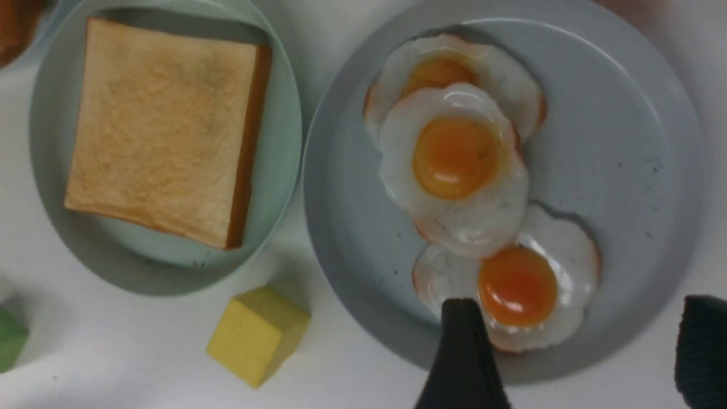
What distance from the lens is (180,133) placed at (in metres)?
0.29

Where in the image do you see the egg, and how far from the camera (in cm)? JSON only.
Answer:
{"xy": [514, 286], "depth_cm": 24.8}

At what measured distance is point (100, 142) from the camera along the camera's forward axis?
0.31 m

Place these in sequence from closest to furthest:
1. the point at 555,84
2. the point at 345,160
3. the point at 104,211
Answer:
the point at 555,84 < the point at 345,160 < the point at 104,211

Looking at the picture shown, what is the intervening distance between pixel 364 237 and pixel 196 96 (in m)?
0.12

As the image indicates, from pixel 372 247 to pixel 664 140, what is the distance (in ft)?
0.49

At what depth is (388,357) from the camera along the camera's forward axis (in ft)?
0.92

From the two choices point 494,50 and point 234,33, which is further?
point 234,33

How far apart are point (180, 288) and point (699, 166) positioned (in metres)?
0.27

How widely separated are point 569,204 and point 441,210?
0.202 ft

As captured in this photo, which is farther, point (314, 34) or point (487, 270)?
point (314, 34)

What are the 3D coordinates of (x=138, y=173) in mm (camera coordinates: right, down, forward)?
(-137, -24, 301)

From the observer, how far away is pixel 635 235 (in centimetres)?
24.0

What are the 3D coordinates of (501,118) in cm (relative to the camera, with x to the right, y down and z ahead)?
(6.0, -4.5, 24.4)

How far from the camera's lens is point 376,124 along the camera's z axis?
0.869ft

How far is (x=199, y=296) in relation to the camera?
12.41 inches

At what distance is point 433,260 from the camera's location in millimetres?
264

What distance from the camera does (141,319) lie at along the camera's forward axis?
1.080 feet
